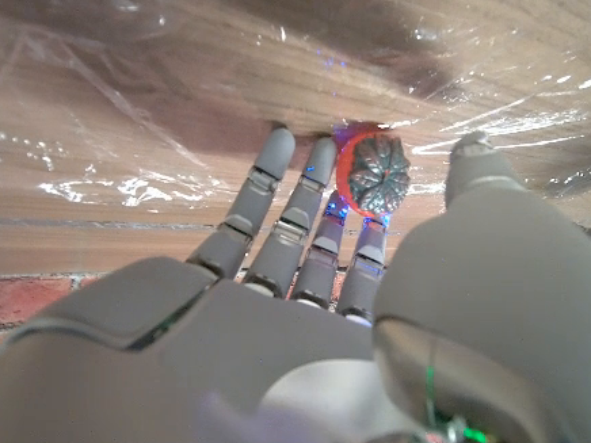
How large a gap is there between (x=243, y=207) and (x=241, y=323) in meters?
0.06

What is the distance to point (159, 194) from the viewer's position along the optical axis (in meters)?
0.23

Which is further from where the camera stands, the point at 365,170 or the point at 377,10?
the point at 365,170

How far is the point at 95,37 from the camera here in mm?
106

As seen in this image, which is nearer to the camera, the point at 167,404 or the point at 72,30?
the point at 167,404

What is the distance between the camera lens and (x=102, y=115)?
14.4cm

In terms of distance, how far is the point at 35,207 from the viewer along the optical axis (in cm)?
24.3

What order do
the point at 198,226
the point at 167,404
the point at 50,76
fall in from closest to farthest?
the point at 167,404 < the point at 50,76 < the point at 198,226

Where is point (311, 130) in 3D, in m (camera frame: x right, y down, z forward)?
(0.009, -0.043, 0.154)

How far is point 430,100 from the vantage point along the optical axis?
0.14 metres

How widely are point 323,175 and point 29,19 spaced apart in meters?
0.10

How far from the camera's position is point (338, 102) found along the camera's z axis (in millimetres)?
137

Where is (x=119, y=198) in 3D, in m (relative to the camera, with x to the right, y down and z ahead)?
(-0.123, -0.015, 0.233)

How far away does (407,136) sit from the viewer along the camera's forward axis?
0.545 feet

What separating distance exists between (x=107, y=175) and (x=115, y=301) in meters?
0.16

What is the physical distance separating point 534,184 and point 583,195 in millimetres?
103

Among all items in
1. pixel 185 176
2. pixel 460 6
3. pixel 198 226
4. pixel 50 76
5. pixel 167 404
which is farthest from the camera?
pixel 198 226

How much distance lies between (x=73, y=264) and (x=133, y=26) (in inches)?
16.95

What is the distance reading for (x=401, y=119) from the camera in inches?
5.89

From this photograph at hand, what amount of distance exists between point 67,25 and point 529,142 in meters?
0.23

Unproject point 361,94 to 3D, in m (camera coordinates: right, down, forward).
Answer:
(0.030, -0.052, 0.132)

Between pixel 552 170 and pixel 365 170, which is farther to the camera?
pixel 552 170

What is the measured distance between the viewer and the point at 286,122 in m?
0.15
